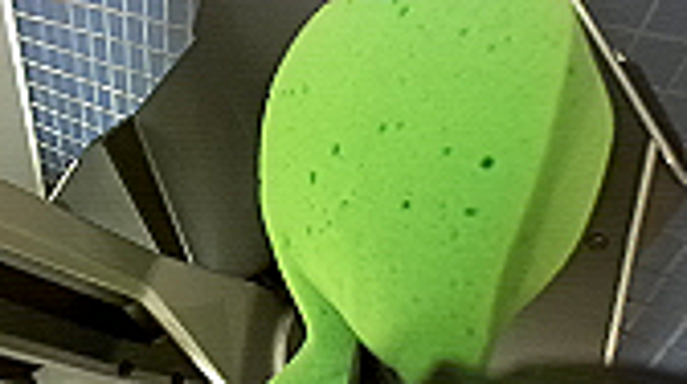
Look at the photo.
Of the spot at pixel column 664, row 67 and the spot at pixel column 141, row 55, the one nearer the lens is the spot at pixel column 664, row 67.
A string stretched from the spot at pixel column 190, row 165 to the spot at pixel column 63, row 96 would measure 68 cm.
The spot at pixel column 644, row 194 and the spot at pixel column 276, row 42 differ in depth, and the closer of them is the spot at pixel column 644, row 194.
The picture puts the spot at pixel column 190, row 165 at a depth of 38 cm.
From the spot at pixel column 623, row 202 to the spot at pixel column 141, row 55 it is 78 cm.
